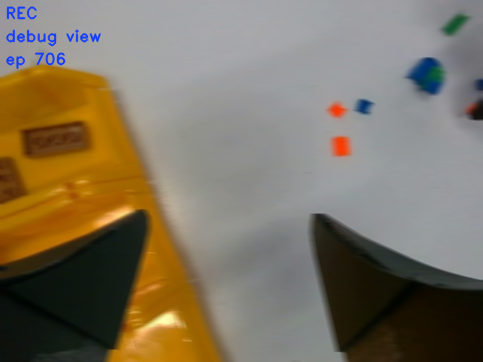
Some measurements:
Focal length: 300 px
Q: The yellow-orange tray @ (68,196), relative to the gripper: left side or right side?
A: left
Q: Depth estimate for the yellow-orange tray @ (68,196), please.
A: 25.3 centimeters
